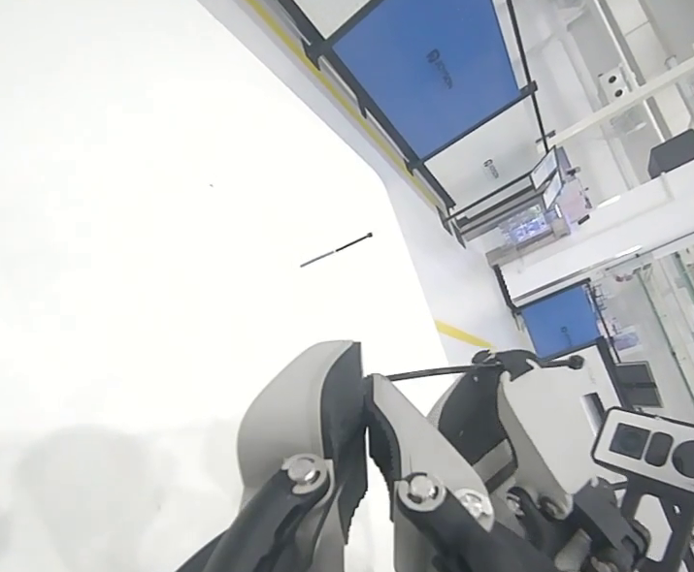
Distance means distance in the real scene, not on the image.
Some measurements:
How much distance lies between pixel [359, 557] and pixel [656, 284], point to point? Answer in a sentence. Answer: Pixel [656, 284] lies at a distance from pixel [359, 557] of about 4.40m.
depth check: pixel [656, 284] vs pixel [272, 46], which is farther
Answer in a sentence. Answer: Looking at pixel [656, 284] and pixel [272, 46], the one further back is pixel [656, 284].
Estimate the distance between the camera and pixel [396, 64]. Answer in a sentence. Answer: Along the camera's viewing axis, pixel [396, 64] is 2.23m out.
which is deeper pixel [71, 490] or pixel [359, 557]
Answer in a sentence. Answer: Given pixel [71, 490] and pixel [359, 557], the farther one from the lens is pixel [359, 557].
